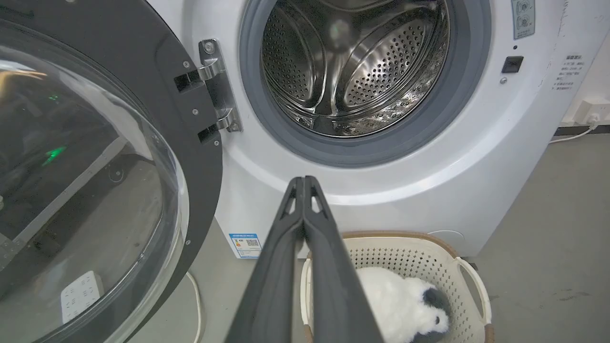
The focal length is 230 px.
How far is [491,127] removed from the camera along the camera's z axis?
0.36m

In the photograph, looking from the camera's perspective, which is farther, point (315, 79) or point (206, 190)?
point (315, 79)

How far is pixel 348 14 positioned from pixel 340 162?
16.35 inches

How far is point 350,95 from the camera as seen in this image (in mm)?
686

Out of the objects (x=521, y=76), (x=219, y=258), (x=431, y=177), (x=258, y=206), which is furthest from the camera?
(x=219, y=258)

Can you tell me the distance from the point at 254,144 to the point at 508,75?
39.6cm

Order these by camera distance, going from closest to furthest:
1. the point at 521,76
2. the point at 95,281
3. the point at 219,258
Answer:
the point at 95,281
the point at 521,76
the point at 219,258

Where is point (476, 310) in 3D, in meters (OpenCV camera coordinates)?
(0.291, 0.243, 0.369)

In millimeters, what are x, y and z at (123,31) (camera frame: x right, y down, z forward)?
(-171, -128, 215)

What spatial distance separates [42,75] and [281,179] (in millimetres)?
343

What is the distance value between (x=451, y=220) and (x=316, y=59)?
0.53 meters

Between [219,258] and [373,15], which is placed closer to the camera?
[373,15]

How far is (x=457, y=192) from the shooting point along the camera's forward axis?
42.0cm

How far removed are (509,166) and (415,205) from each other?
16.5 centimetres

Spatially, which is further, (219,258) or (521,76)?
(219,258)

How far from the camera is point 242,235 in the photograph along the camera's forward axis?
1.807ft

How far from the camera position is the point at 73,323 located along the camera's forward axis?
0.820ft

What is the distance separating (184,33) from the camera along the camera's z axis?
0.974ft

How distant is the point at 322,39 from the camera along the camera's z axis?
0.63 m

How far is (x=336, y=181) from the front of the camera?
0.45 metres

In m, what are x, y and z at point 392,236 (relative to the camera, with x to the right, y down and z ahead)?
(0.194, 0.153, 0.493)

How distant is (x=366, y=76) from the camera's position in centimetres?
67.0

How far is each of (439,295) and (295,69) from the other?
641mm
